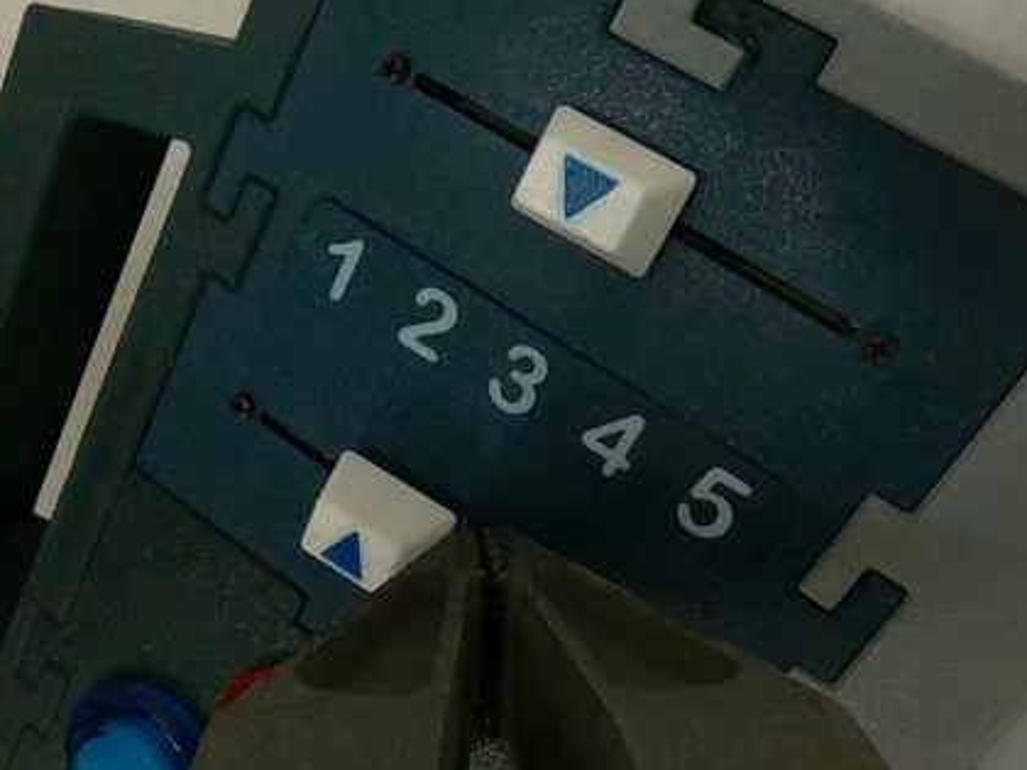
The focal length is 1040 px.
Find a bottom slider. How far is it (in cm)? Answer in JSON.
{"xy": [380, 524], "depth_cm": 14.4}
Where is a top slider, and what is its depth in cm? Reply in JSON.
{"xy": [597, 194], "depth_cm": 11.7}
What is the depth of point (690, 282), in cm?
13.1
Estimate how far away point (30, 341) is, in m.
0.187
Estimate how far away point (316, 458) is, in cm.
15.8
